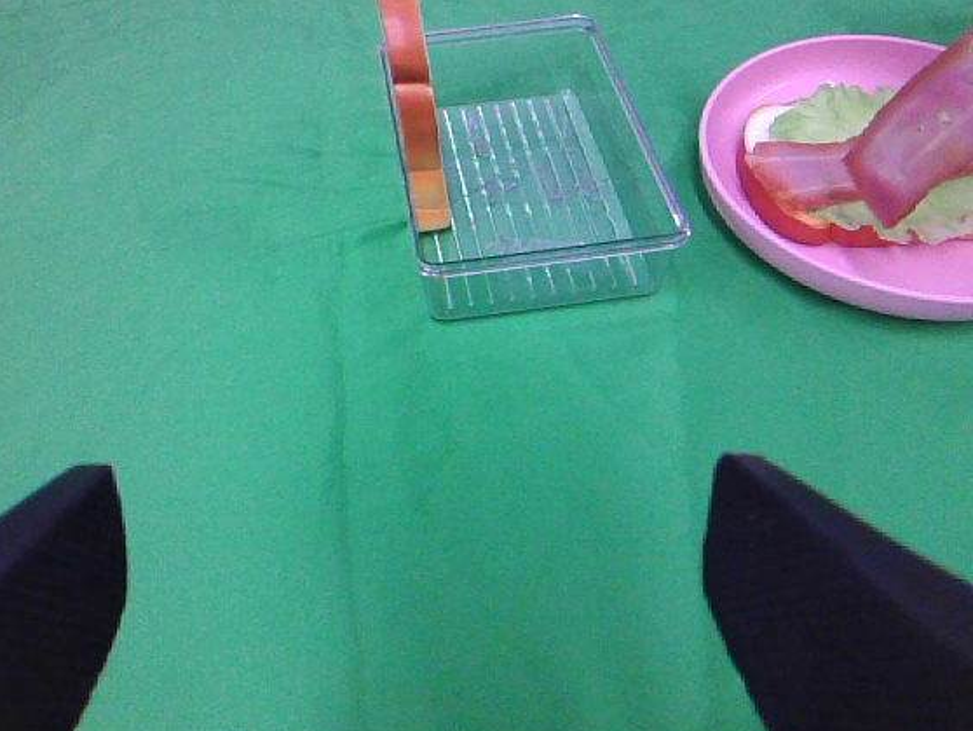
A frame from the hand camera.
Prompt: left or right of the gripper, the plate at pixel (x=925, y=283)?
Response: Right.

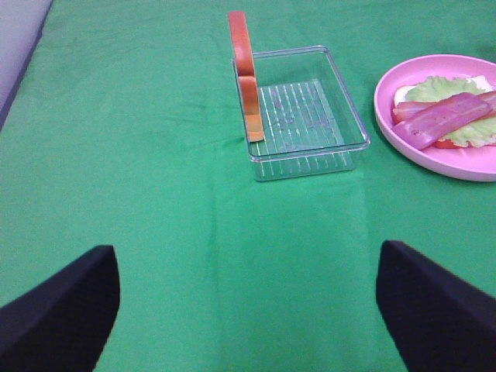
Prompt: left or right of the gripper, the plate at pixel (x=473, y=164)?
Response: Right.

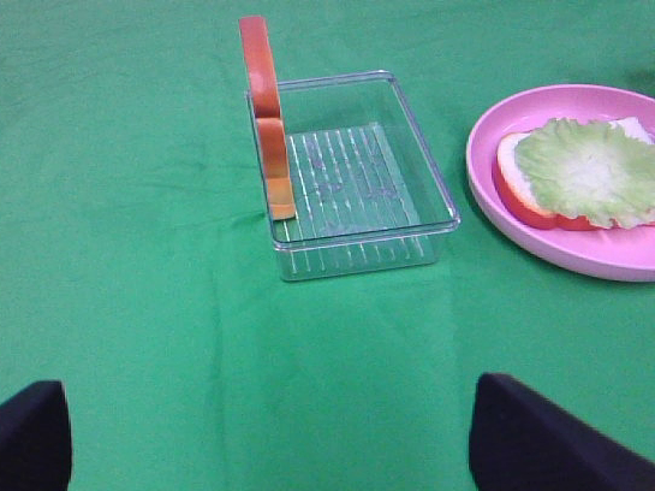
Prompt: left or right of the gripper, the plate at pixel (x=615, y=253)?
Response: Right.

